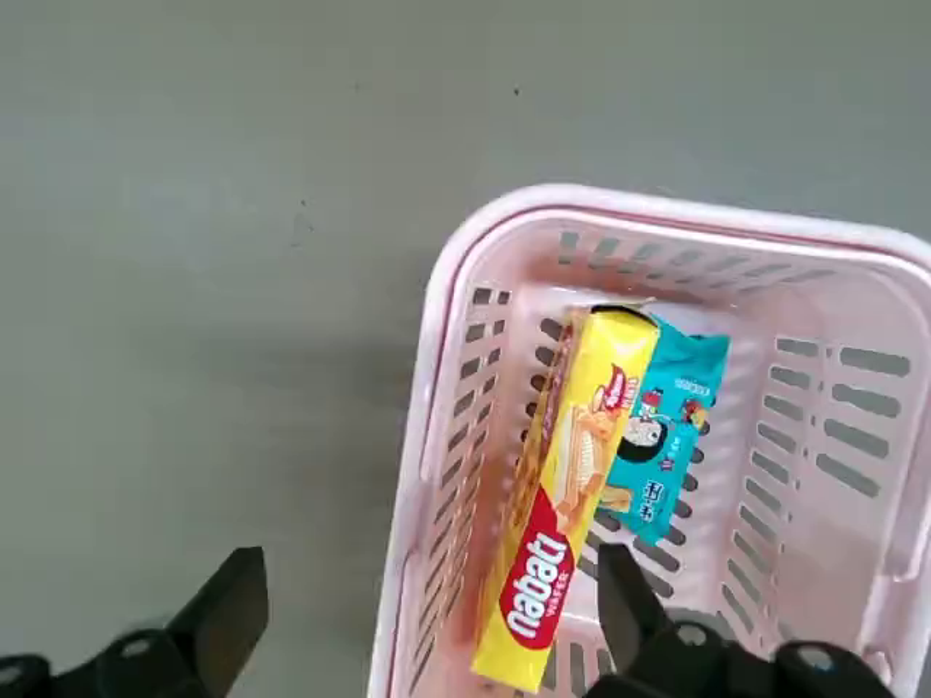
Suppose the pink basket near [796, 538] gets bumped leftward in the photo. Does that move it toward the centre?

yes

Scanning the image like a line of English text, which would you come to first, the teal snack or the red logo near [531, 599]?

the red logo

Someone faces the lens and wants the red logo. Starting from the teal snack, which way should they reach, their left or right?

right

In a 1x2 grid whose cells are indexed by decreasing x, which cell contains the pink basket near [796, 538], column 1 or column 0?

column 0

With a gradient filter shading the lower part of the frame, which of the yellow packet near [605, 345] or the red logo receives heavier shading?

the red logo

